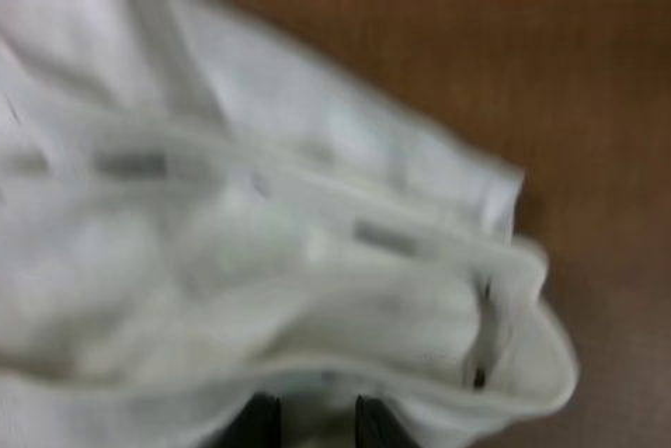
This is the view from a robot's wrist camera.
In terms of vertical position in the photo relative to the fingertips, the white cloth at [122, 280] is further up.
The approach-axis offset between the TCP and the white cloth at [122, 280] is 32 mm.
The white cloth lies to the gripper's left.
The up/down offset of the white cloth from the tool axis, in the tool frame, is 16 mm up.
